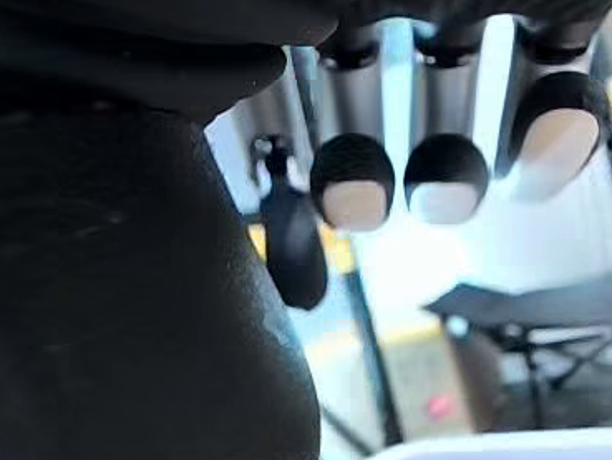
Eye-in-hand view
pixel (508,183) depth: 112 millimetres
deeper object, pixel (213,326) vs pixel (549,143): pixel (549,143)
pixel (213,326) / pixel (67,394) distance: 17 millimetres
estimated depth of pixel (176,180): 63 millimetres
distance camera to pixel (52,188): 54 millimetres
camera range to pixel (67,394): 52 millimetres
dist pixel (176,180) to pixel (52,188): 14 millimetres
